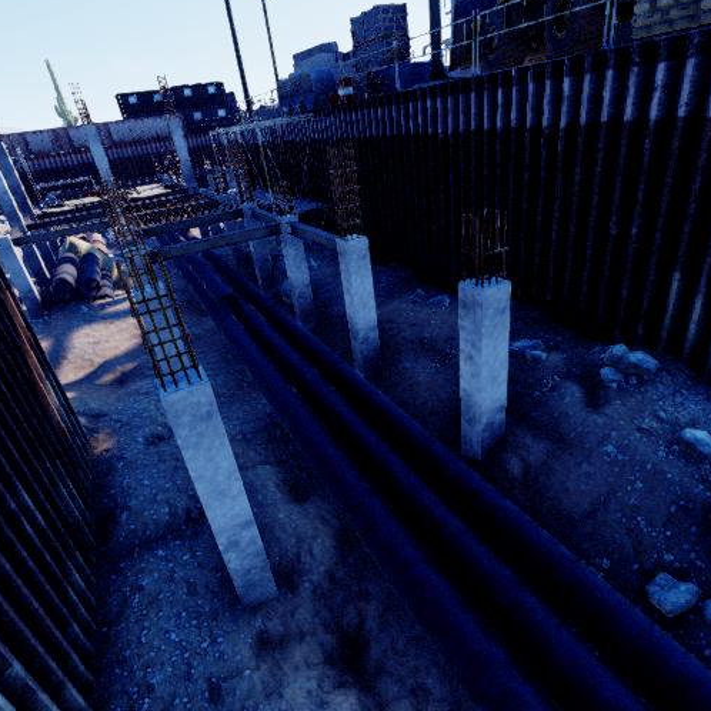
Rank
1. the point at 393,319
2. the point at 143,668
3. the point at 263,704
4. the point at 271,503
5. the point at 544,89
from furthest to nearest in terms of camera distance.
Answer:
the point at 393,319, the point at 544,89, the point at 271,503, the point at 143,668, the point at 263,704

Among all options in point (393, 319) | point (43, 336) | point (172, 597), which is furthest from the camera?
point (43, 336)

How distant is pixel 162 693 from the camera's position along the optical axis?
6.49 m

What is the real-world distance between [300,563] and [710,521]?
22.4 feet

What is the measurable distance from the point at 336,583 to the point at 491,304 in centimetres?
585

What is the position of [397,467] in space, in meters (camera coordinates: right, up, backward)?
(0.75, -2.00, -8.03)

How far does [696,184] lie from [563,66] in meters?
3.91

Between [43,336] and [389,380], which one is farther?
[43,336]

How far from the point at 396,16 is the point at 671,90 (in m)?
11.7

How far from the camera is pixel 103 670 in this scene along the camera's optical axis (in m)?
6.90

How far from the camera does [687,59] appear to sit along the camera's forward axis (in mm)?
7760

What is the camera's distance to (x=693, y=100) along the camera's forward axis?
311 inches

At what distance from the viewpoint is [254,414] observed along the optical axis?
13527 millimetres

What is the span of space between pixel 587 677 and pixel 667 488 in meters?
3.77

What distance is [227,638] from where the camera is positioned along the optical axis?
7.09 metres

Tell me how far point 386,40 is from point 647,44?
1080 centimetres

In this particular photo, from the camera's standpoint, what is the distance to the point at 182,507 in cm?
954

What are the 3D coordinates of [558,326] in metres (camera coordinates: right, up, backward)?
(5.28, 0.74, -11.85)

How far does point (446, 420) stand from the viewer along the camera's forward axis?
10.5 metres

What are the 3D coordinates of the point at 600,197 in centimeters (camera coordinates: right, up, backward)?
(526, 337, -989)

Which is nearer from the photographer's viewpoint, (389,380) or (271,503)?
(271,503)

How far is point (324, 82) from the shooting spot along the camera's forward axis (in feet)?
70.8
